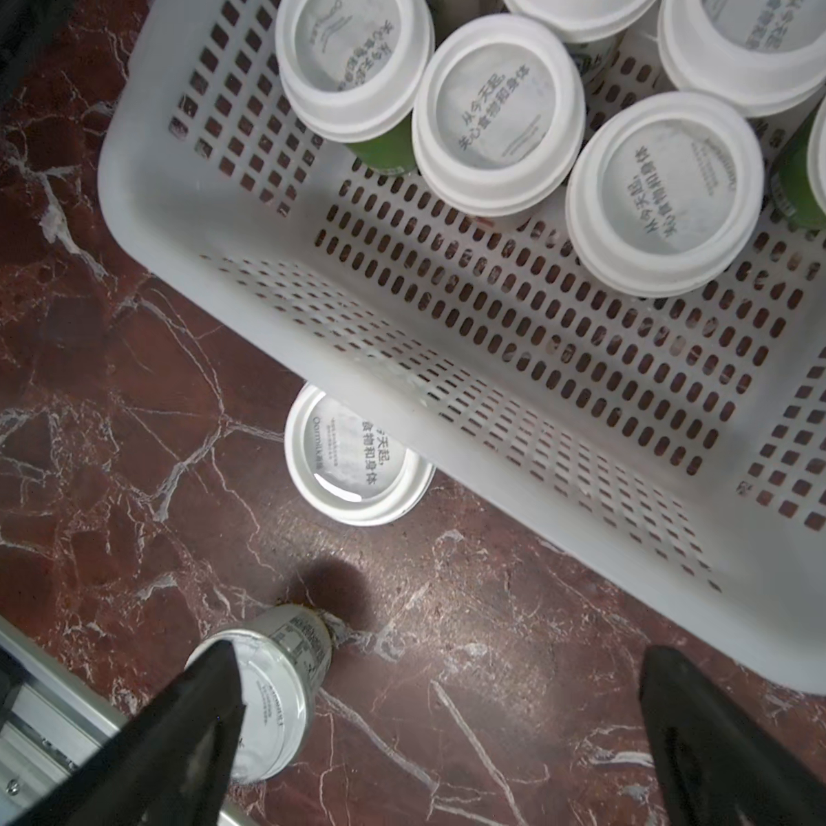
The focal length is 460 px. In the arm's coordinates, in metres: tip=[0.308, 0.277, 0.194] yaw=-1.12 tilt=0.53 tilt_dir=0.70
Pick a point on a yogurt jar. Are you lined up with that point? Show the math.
Yogurt jar: at (665, 187)
Where the gripper would land: (483, 515)
Offset right in the picture ≈ 0.078 m
Offset up in the picture ≈ 0.138 m
Picture right, in the arm's axes = (cos(yaw), sin(yaw)) = (cos(-1.12), sin(-1.12)) = (0.436, -0.900)
Picture up, in the arm's axes = (-sin(yaw), cos(yaw)) = (0.900, 0.436)
Move = offset right × picture right + offset up × picture up = 0.078 × (0.436, -0.900) + 0.138 × (0.900, 0.436) = (0.158, -0.010) m
Target = tip + move = (0.308, 0.277) + (0.158, -0.010) = (0.466, 0.267) m
Distance to move = √(0.158² + (-0.010)²) = 0.158 m
Lined up (within 0.02 m)? 0.158 ≥ 0.02, so no
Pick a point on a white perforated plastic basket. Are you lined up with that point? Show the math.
White perforated plastic basket: at (799, 445)
Where the gripper would land: (483, 515)
Offset right in the picture ≈ 0.148 m
Offset up in the picture ≈ 0.041 m
Picture right, in the arm's axes = (cos(yaw), sin(yaw)) = (cos(-1.12), sin(-1.12)) = (0.436, -0.900)
Picture up, in the arm's axes = (-sin(yaw), cos(yaw)) = (0.900, 0.436)
Move = offset right × picture right + offset up × picture up = 0.148 × (0.436, -0.900) + 0.041 × (0.900, 0.436) = (0.101, -0.115) m
Target = tip + move = (0.308, 0.277) + (0.101, -0.115) = (0.409, 0.162) m
Distance to move = √(0.101² + (-0.115)²) = 0.153 m
Lined up (within 0.02 m)? 0.153 ≥ 0.02, so no
